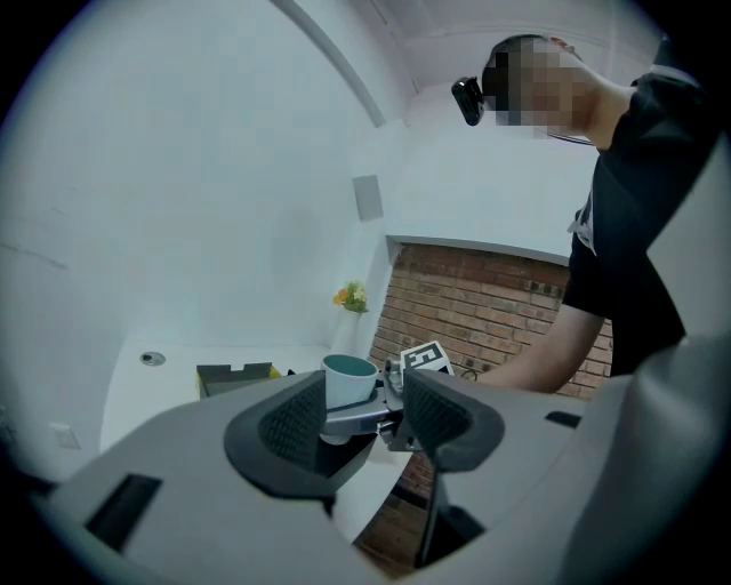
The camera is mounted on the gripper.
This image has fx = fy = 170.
Please report the distance between the lens and the pale teal cup at (348, 381). Tell me briefly.
Around 19.0 cm.
whether the spot at (479, 210) is farther from the viewer than the spot at (390, 265)
(Y/N)
N.
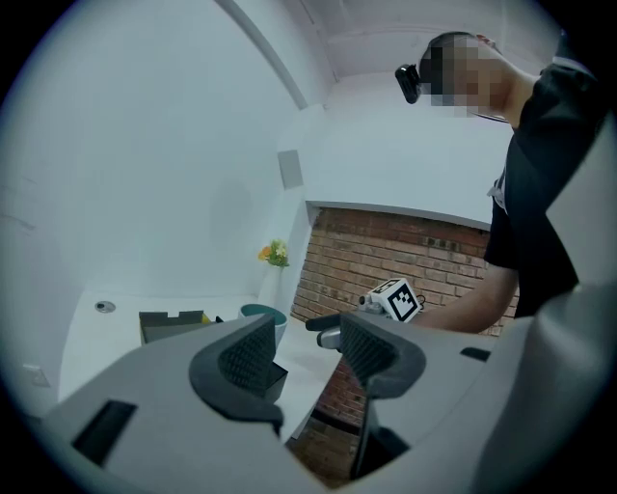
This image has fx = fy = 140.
Please report the distance between the lens and the spot at (255, 173). Tell me briefly.
Around 68.9 cm.
whether the spot at (188, 304) is farther from the viewer than the spot at (392, 277)
(Y/N)
N.
